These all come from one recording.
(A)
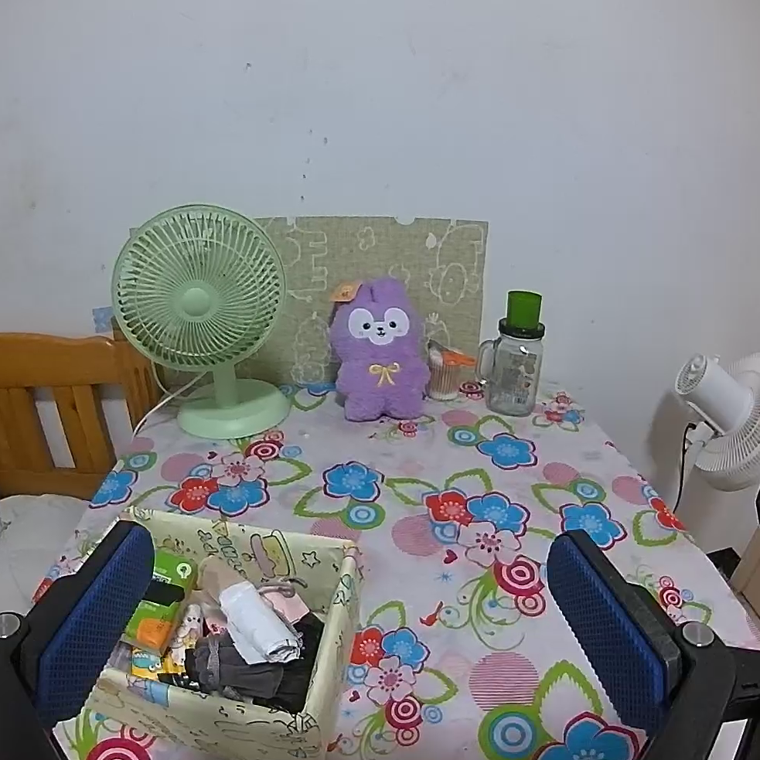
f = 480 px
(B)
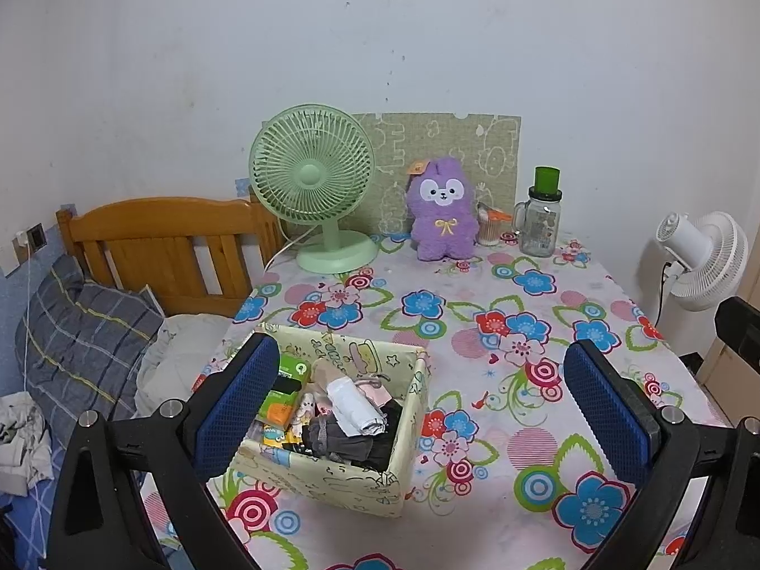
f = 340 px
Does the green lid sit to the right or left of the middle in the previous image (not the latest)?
right
